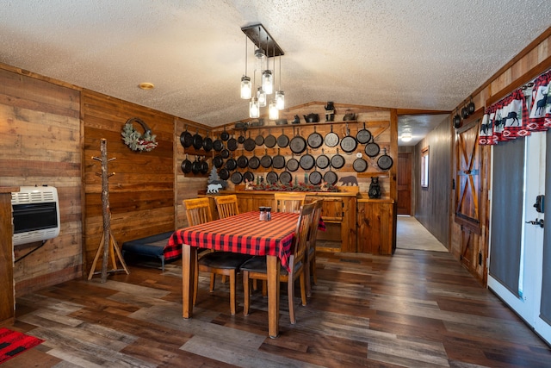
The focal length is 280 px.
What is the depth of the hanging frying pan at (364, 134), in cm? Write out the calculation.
Edges: (364, 122), (364, 144)
Physical size: about 36.9 cm
Size in pixels = 144 - 122 = 22 px
Distance from the camera = focal length * physical size / size in pixels = 280 * 36.9 / 22 = 469.6 cm
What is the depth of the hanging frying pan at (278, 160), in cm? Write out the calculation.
Edges: (278, 148), (278, 169)
Physical size: about 40.4 cm
Size in pixels = 169 - 148 = 21 px
Distance from the camera = focal length * physical size / size in pixels = 280 * 40.4 / 21 = 538.7 cm
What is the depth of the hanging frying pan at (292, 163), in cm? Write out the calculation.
Edges: (292, 154), (292, 172)
Physical size: about 32.8 cm
Size in pixels = 172 - 154 = 18 px
Distance from the camera = focal length * physical size / size in pixels = 280 * 32.8 / 18 = 510.2 cm
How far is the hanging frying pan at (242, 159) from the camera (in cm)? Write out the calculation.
Edges: (242, 150), (242, 168)
Physical size: about 36.0 cm
Size in pixels = 168 - 150 = 18 px
Distance from the camera = focal length * physical size / size in pixels = 280 * 36.0 / 18 = 560.0 cm
